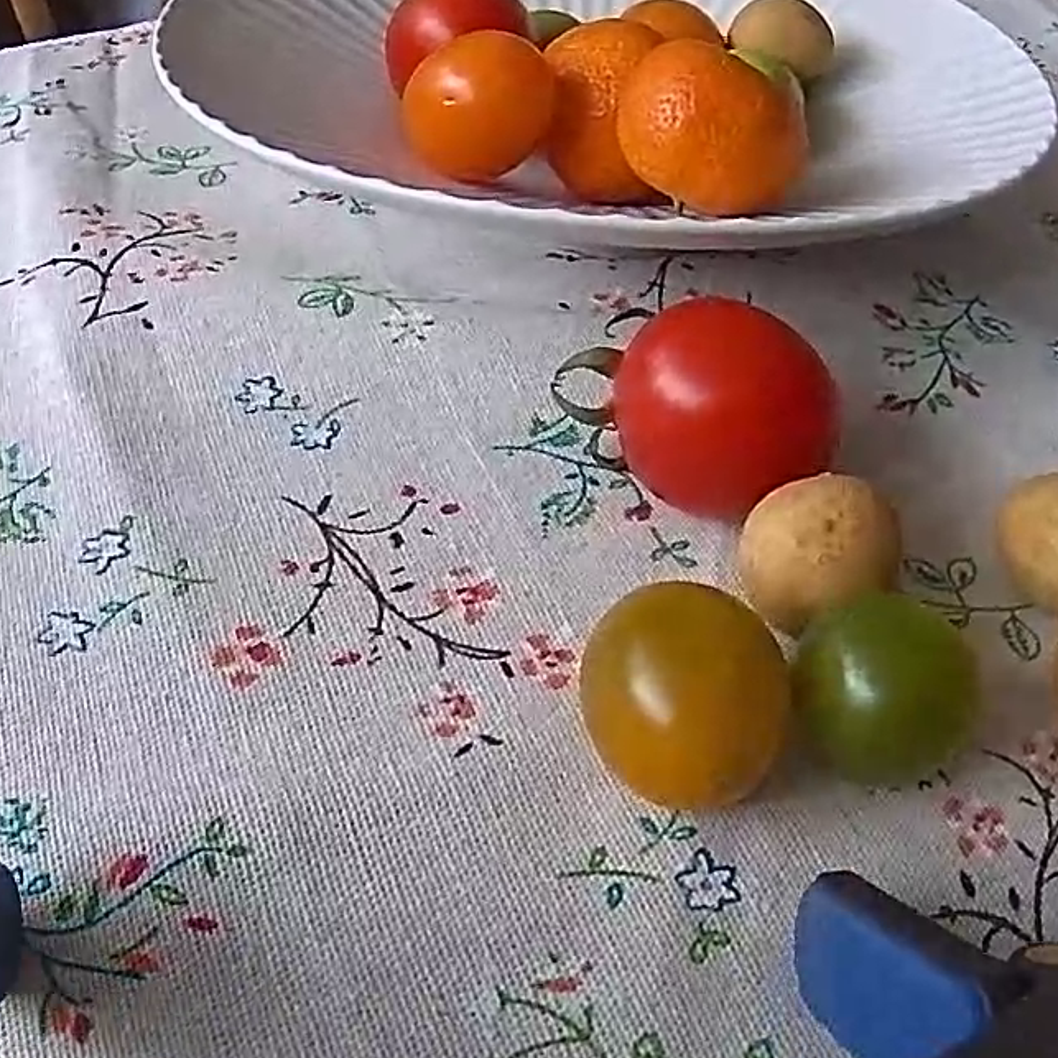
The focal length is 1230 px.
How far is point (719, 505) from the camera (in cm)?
18.8
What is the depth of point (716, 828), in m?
0.158
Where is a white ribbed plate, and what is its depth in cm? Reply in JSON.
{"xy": [932, 109], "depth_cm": 25.2}
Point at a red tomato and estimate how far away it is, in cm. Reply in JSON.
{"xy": [456, 5], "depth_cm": 24.8}
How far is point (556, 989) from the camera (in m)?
0.142
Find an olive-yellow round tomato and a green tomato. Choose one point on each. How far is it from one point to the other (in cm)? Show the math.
Olive-yellow round tomato: pixel (685, 682), depth ≈ 14.8 cm
Green tomato: pixel (886, 688), depth ≈ 15.0 cm
Difference across the image ≈ 2.8 cm
Depth difference = 15.0 - 14.8 = 0.2 cm
Distance = √(difference across the image² + depth difference²) = √(2.8² + 0.2²) = 2.8 cm
